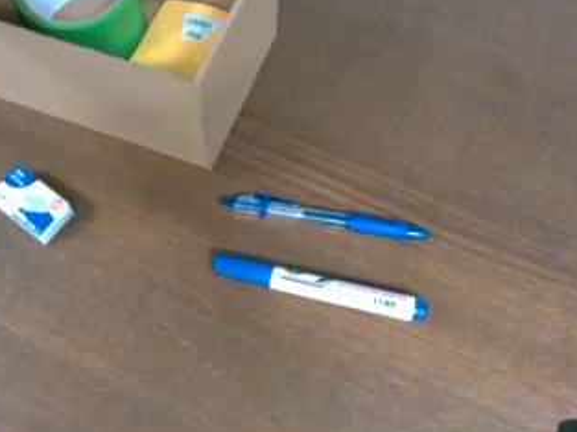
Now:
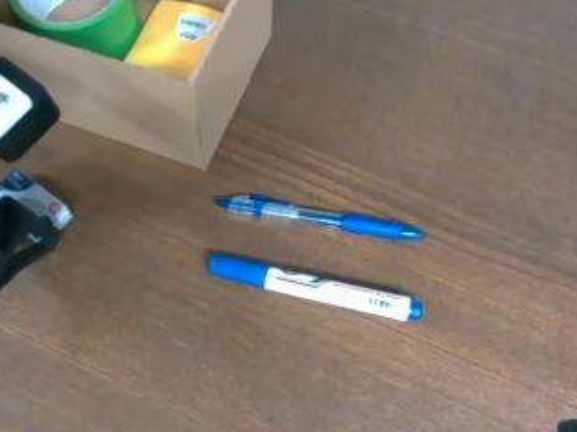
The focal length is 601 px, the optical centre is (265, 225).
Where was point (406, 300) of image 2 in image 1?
[411, 300]
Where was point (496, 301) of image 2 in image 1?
[501, 302]
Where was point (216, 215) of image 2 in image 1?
[221, 214]
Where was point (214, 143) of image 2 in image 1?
[220, 142]
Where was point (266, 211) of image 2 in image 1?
[271, 210]
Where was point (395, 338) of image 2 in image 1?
[400, 338]
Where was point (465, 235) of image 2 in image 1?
[470, 235]
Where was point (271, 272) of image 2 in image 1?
[277, 271]
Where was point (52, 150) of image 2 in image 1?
[57, 148]
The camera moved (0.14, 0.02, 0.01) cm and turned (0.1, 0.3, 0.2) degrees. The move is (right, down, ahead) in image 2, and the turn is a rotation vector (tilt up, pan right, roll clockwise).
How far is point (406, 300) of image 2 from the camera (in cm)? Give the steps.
In image 1: (411, 300)
Lens distortion: small
With the camera's turn undone = (411, 300) rotated by (-0.1, -0.3, -0.2) degrees = (408, 300)
Disparity in x = 408 - 406 = 2 px, too small to triangulate
Estimated depth ≈ 38.0 cm
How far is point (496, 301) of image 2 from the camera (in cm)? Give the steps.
In image 1: (501, 302)
Lens distortion: small
With the camera's turn undone = (501, 302) rotated by (-0.1, -0.3, -0.2) degrees = (498, 302)
Disparity in x = 498 - 496 = 2 px, too small to triangulate
Estimated depth ≈ 39.7 cm
